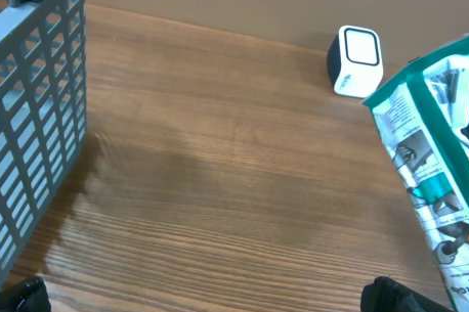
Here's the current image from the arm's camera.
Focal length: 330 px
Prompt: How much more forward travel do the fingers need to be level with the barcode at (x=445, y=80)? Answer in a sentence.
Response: In the gripper's forward direction, the gap from the tips to the barcode at (x=445, y=80) measures 24.4 centimeters.

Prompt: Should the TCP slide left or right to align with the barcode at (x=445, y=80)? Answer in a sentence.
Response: Compared with the jaws, the barcode at (x=445, y=80) is off to the right.

